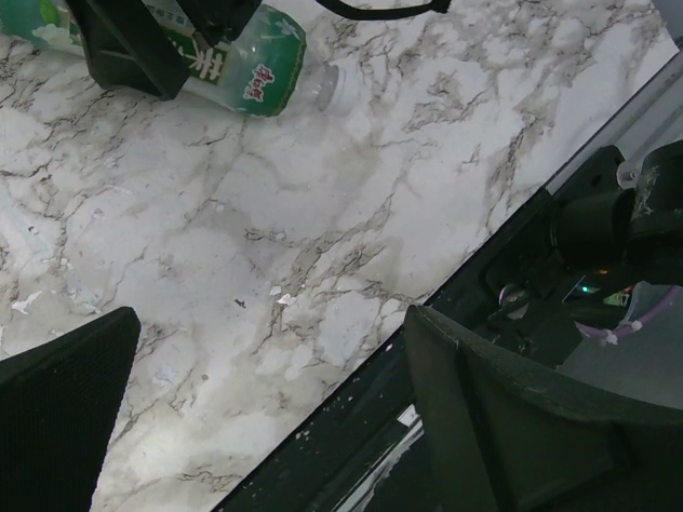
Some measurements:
What's the approach distance from the fingertips to the bottle at (260,73)?
A) 0.367 m
B) 0.175 m
B)
Does the extended centerline of the gripper come within 0.03 m of the bottle at (260,73)?
A) Yes
B) No
A)
